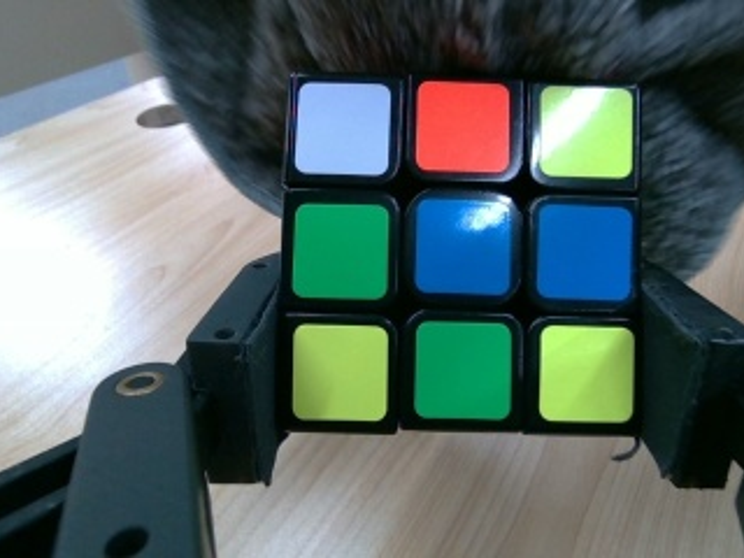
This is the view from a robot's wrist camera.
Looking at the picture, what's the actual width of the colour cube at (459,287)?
2.4 in
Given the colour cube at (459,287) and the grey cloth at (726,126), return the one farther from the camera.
the grey cloth
